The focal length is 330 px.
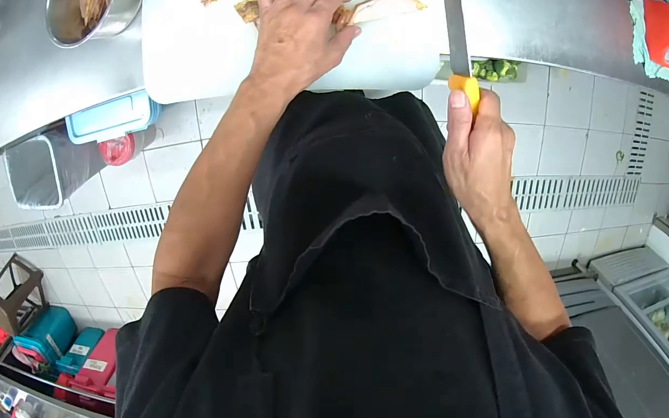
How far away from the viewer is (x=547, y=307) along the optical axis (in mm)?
304

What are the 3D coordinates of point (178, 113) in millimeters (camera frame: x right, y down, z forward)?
(-658, -402, 1229)

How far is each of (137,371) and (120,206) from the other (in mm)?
1512

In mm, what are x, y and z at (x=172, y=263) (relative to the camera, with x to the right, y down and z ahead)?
(-162, 51, 295)

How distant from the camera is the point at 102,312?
178.2cm

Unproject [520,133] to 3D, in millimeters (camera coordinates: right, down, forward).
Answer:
(845, -359, 1310)

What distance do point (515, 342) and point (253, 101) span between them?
12.75 inches

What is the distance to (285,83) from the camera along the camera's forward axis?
31.7cm

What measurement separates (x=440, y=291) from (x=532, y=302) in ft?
0.495

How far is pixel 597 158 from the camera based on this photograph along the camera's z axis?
135.3 cm

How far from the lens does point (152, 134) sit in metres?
1.244

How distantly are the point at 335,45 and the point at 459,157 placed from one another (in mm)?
175

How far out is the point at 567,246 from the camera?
1.588 m

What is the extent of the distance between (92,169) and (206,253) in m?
1.117

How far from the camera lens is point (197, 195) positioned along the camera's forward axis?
0.303 metres

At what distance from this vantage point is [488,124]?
0.881ft

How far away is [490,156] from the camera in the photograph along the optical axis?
27.5cm

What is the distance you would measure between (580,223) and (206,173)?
1969mm
